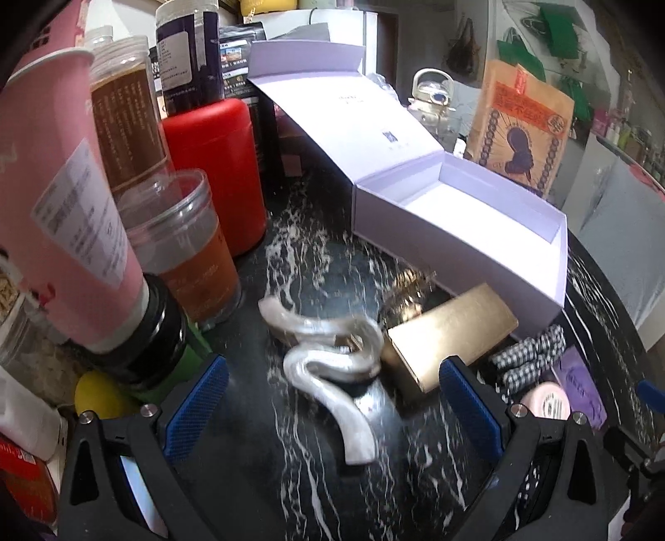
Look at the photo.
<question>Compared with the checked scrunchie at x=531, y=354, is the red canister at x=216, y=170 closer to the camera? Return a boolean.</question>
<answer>False</answer>
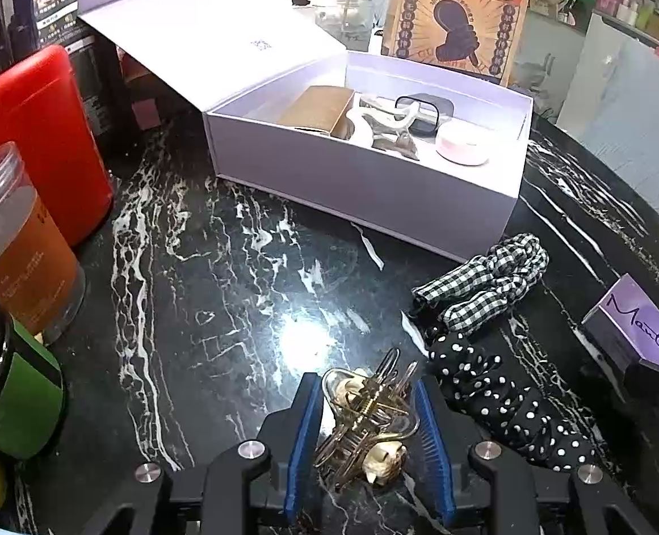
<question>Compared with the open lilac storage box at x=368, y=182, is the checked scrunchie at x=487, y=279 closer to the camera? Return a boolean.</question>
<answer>True</answer>
